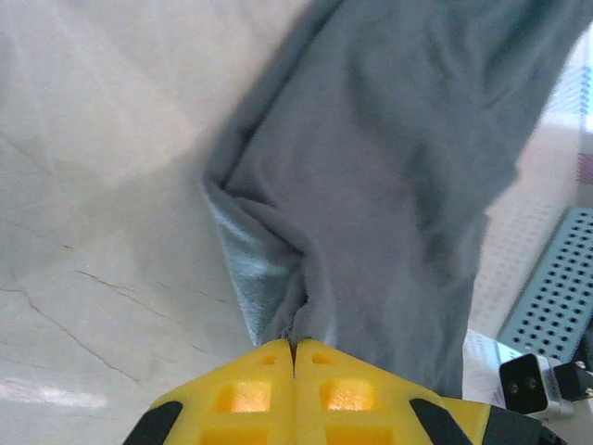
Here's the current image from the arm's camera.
nearer of pixel (391, 24) and the grey shirt at (388, 185) ... Pixel (391, 24)
pixel (292, 340) to the grey shirt at (388, 185) dist ... 14.2cm
camera depth of pixel (365, 351) ... 22.9cm
